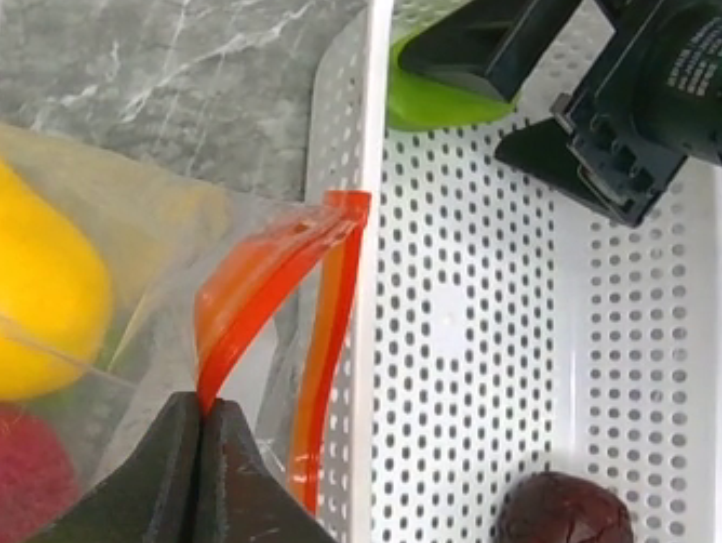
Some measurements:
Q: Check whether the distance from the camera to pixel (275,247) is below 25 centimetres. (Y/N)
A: Y
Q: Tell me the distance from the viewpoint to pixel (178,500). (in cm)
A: 9.4 centimetres
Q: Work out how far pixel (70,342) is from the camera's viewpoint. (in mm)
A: 259 millimetres
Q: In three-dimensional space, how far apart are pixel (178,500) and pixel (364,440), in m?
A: 0.239 metres
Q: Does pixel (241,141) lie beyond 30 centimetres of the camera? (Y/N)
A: Y
